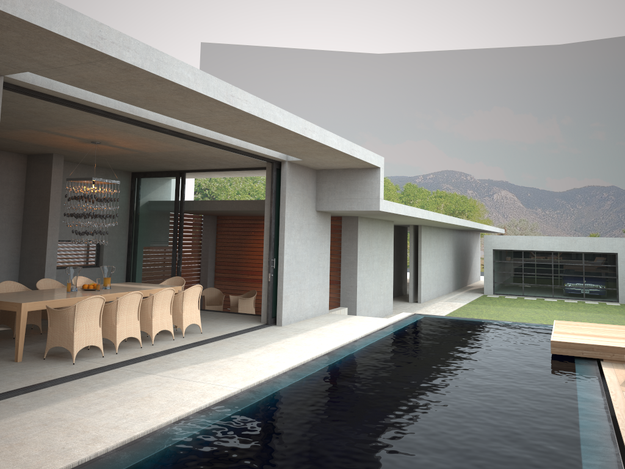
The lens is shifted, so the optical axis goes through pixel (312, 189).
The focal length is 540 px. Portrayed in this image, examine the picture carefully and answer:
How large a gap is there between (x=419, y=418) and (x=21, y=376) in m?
4.59

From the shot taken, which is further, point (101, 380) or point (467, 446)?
point (101, 380)

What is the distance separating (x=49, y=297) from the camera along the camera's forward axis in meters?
7.75

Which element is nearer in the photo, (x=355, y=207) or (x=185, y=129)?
(x=185, y=129)

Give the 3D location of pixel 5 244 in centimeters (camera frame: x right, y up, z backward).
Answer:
(-598, -108, -1049)

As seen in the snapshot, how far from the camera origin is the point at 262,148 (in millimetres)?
9959

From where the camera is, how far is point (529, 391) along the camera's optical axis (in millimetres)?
6392

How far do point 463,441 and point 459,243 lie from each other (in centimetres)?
2418

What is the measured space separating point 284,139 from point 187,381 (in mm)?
3869

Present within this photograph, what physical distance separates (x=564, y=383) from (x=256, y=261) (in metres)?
10.5

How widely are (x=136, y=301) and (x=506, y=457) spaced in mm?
5569

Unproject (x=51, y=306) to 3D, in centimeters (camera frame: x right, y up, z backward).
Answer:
(-362, -162, -749)

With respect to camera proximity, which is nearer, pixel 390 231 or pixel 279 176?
pixel 279 176

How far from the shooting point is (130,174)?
1353cm

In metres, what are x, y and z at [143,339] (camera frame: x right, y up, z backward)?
(-2.76, -2.44, -8.78)

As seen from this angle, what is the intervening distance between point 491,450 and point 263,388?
267 cm

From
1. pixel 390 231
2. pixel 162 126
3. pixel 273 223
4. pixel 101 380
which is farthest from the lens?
pixel 390 231

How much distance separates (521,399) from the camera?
604 cm

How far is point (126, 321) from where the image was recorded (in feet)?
25.8

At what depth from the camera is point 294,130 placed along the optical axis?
7871mm

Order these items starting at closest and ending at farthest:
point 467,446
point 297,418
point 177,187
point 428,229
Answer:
point 467,446 → point 297,418 → point 177,187 → point 428,229

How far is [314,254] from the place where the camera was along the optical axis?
11966 millimetres

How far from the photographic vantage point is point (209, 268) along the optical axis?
648 inches
